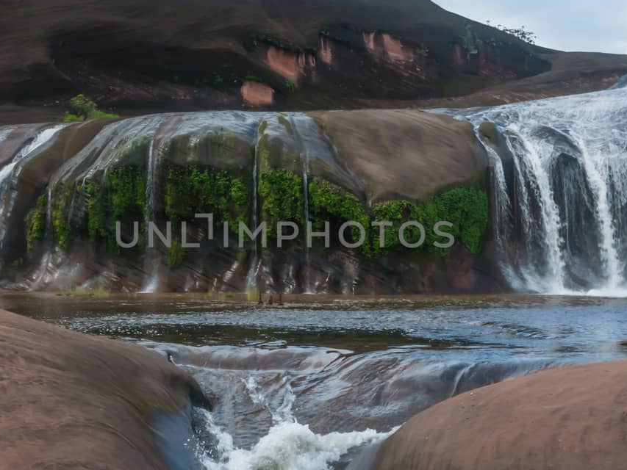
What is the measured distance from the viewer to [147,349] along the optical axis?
5547 millimetres

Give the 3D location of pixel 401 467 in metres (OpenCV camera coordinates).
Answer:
(0.44, 1.16, 4.38)

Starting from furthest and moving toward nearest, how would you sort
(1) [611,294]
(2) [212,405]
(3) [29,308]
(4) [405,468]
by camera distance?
(1) [611,294], (3) [29,308], (2) [212,405], (4) [405,468]

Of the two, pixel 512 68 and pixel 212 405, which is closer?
pixel 212 405

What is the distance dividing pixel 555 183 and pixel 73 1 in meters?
20.6

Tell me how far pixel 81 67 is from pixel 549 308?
70.0ft

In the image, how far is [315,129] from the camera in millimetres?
19753

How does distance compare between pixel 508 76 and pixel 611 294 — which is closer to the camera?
pixel 611 294

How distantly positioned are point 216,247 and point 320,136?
3434 millimetres

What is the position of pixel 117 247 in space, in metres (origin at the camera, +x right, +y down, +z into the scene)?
(-4.29, 0.28, 18.91)

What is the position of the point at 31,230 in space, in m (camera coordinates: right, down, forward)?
(-6.25, -0.09, 19.07)

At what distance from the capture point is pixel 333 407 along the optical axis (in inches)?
249

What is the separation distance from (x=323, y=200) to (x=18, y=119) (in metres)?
11.6

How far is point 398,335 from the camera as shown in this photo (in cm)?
950

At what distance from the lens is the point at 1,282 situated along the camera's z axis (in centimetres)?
1880

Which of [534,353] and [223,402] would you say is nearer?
[223,402]

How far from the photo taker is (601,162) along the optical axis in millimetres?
20418

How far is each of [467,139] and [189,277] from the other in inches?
286

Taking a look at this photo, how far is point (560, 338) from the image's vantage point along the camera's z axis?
9364 mm

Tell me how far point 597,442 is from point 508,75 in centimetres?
3734

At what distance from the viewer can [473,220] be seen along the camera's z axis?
750 inches

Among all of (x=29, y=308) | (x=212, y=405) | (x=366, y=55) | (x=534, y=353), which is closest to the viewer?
(x=212, y=405)

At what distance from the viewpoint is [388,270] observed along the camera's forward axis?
1826cm
